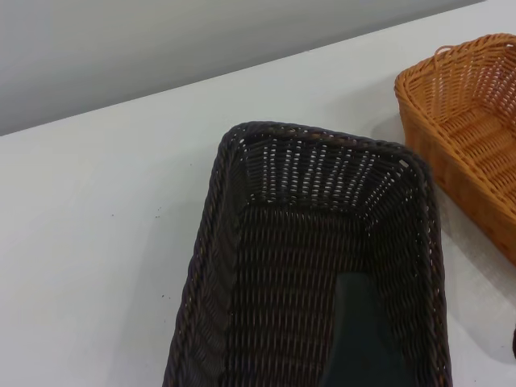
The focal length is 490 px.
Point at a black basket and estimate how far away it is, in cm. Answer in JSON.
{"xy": [306, 242], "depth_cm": 51.6}
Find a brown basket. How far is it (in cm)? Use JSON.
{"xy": [476, 129], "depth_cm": 63.5}
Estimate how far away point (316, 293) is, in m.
0.482
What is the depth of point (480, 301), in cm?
50.9
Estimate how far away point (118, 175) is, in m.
0.568
